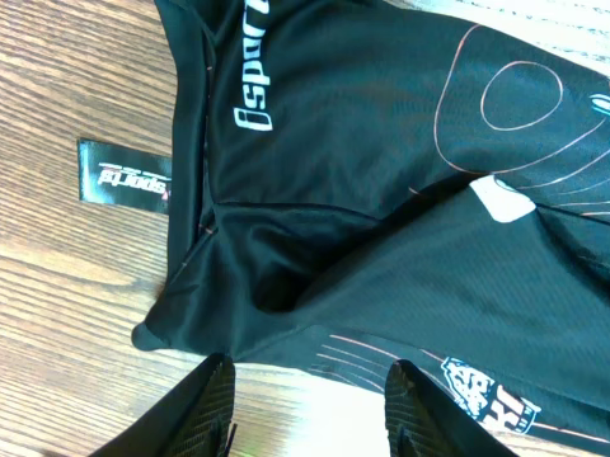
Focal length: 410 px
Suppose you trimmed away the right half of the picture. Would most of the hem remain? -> yes
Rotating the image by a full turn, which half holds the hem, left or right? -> left
